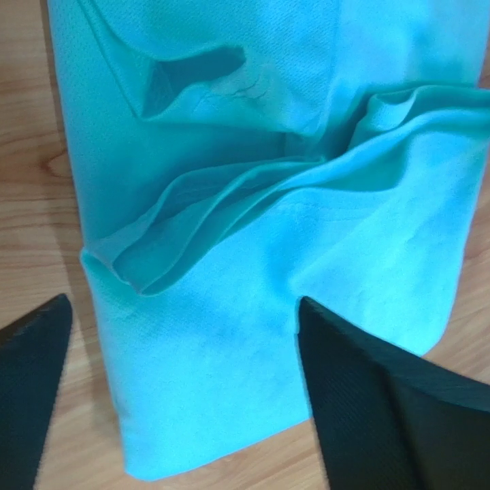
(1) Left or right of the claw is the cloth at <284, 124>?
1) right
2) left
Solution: 1
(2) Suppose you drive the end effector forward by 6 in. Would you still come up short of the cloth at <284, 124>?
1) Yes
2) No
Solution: 2
